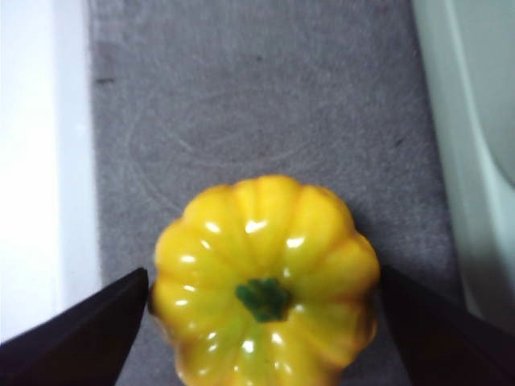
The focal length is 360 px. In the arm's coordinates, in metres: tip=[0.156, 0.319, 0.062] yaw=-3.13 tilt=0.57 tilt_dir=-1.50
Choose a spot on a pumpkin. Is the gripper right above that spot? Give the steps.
Pumpkin: pixel (273, 233)
Going straight down, the gripper lands at: (266, 278)
Gap right in the picture ≈ 0.002 m
Gap up in the picture ≈ 0.014 m
Picture right, in the arm's axes = (cos(yaw), sin(yaw)) = (cos(-3.13), sin(-3.13)) = (-1.000, -0.012)
Picture up, in the arm's axes = (-sin(yaw), cos(yaw)) = (0.012, -1.000)
Move = gap right × picture right + gap up × picture up = 0.002 × (-1.000, -0.012) + 0.014 × (0.012, -1.000) = (-0.002, -0.014) m
Goal = tip + move = (0.156, 0.319) + (-0.002, -0.014) = (0.154, 0.305) m
Distance to move = √((-0.002)² + (-0.014)²) = 0.014 m
Lined up (within 0.02 m)? 0.014 < 0.02, so yes
